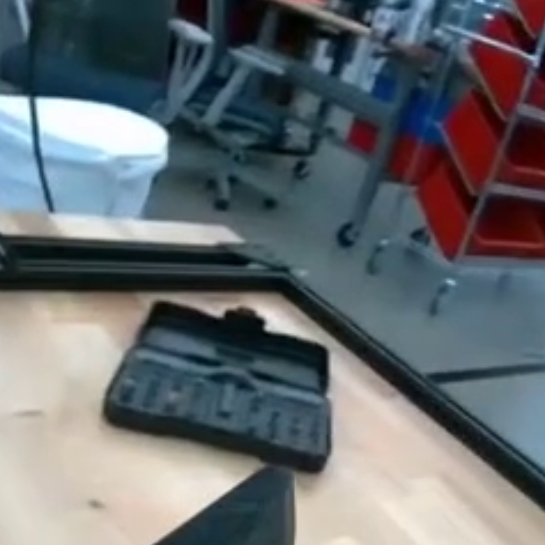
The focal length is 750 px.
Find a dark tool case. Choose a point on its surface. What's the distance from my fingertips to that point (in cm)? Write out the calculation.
Where the fingertips would meet: at (446, 501), depth ≈ 10.9 cm
Dark tool case: at (219, 382), depth ≈ 54.9 cm
Ahead = object depth − fingertip depth = 54.9 − 10.9 = 44.0 cm
Right of the fingertips ≈ -12.4 cm
Down from the fingertips ≈ -1.2 cm
Straight-line distance = √(ahead² + right² + down²) = √(44.0² + (-12.4)² + (-1.2)²) = 45.7 cm
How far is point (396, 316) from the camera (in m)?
3.04
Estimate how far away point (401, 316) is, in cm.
306.1
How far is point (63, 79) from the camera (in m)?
2.58
